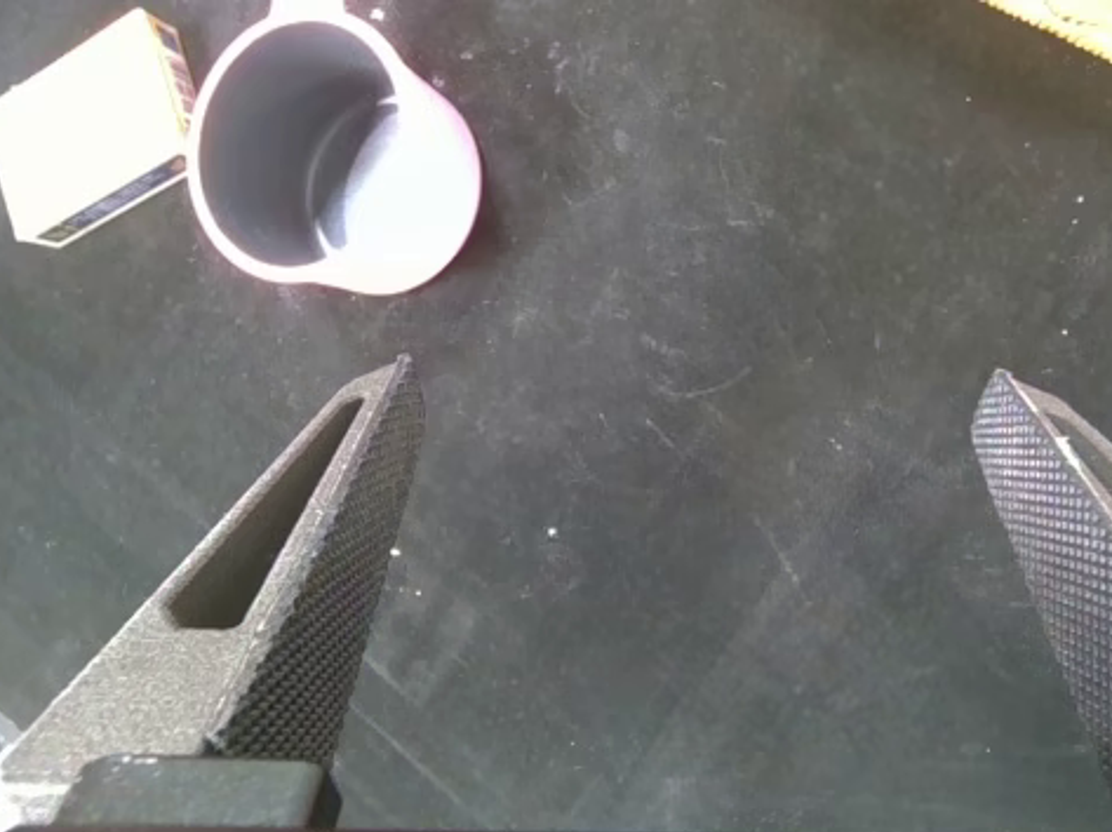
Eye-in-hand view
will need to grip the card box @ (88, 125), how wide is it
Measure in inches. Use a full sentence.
For the card box @ (88, 125), the width is 2.6 inches.
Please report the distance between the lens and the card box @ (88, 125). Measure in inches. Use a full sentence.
The card box @ (88, 125) has a depth from the camera of 12.4 inches.
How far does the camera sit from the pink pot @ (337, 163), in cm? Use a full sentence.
The z-distance from the camera to the pink pot @ (337, 163) is 30.3 centimeters.
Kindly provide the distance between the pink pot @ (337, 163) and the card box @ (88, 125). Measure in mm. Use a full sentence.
The real-world distance between the pink pot @ (337, 163) and the card box @ (88, 125) is approximately 113 millimeters.
